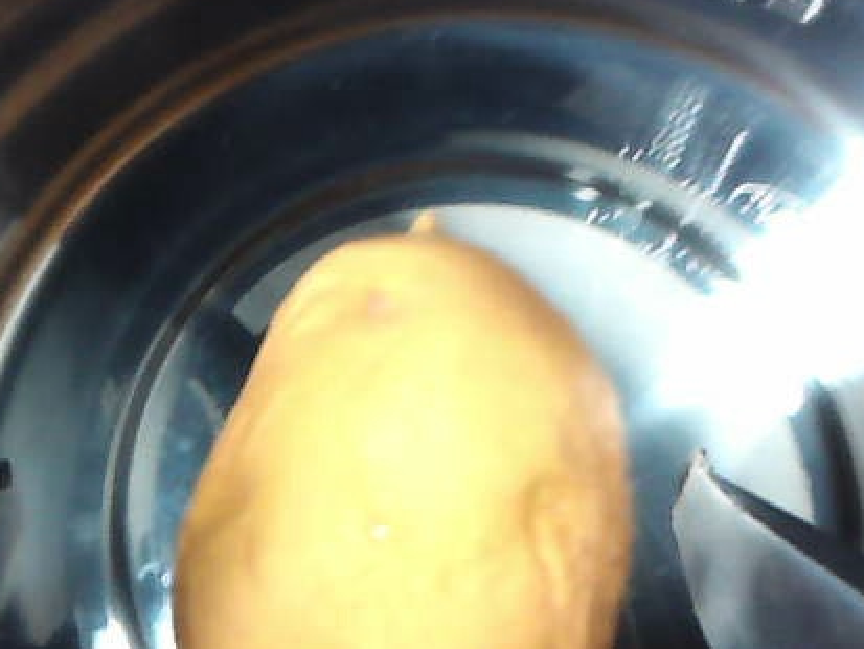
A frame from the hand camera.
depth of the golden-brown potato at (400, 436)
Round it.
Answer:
11cm.
